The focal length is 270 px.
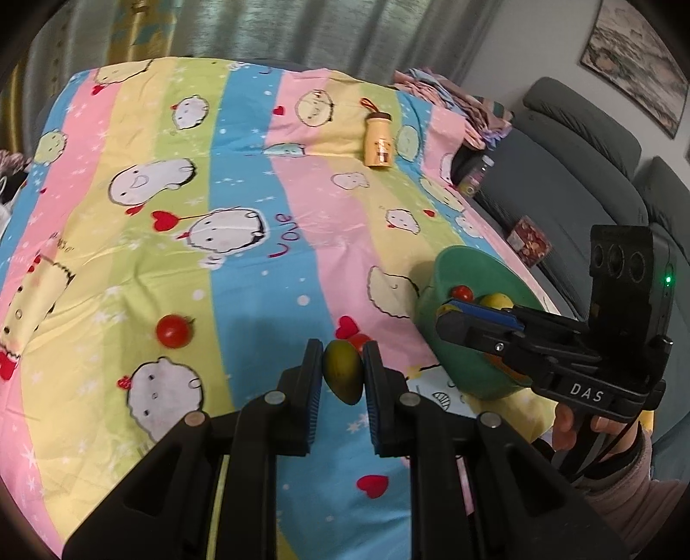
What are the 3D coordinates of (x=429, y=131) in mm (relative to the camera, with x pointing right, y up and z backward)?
(248, 448, -669)

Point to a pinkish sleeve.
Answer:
(634,486)

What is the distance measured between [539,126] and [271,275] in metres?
1.122

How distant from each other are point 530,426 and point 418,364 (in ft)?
0.636

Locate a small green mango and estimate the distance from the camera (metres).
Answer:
(342, 378), 0.107 metres

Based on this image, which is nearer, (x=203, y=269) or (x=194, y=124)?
(x=203, y=269)

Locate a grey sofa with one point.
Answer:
(581, 142)

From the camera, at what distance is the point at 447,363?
9.37 inches

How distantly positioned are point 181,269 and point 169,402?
130 millimetres

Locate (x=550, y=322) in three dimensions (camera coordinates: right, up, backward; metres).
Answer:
(0.146, -0.029, -0.147)

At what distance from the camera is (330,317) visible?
279mm

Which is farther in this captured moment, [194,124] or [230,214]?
[194,124]

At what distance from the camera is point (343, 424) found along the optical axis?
8.16 inches

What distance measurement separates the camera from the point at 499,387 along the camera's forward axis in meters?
0.209

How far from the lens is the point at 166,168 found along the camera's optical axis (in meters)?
0.352

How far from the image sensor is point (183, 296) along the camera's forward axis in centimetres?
22.2

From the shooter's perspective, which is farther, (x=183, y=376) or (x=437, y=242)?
(x=437, y=242)

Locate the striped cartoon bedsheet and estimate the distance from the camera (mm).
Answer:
(242, 181), 392 mm

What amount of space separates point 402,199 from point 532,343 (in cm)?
46.2

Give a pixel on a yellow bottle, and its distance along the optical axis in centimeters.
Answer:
(378, 140), 55.1 centimeters

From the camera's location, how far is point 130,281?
19.0cm

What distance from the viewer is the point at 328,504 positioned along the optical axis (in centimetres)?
15.1
